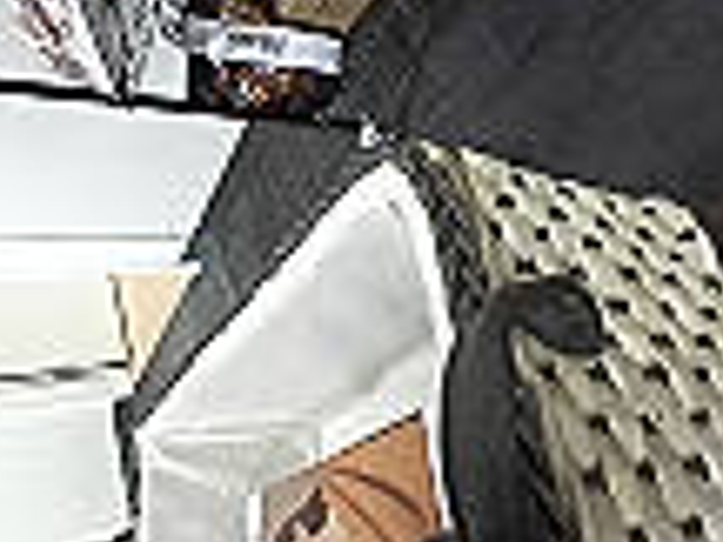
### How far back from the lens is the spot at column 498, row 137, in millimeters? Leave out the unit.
1040

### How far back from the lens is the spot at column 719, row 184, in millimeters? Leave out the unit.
745

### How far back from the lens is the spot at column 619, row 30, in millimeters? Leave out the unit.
842

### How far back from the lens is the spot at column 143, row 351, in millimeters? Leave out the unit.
3032

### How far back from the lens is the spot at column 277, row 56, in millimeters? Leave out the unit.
1014

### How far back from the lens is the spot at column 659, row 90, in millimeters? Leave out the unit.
801

